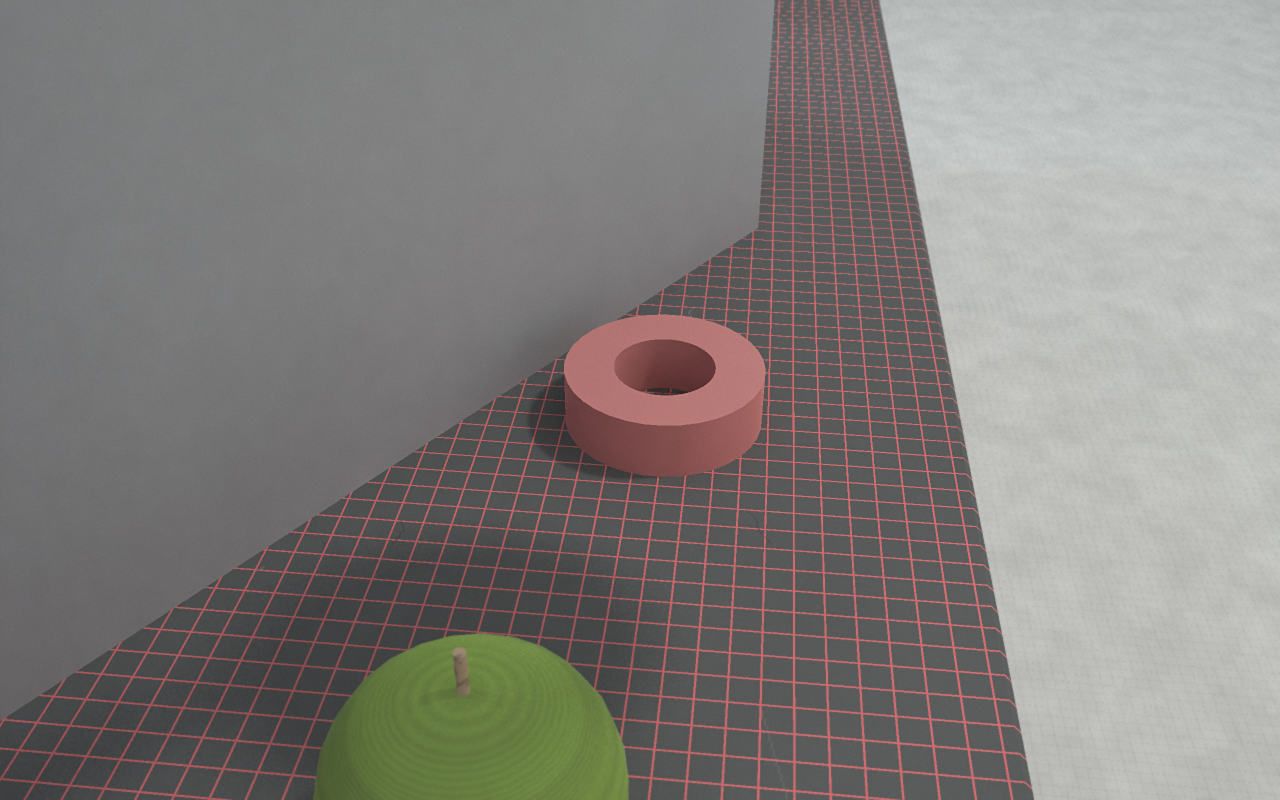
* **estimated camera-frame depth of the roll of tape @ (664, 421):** 36.0 cm
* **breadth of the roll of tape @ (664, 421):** 6.0 cm
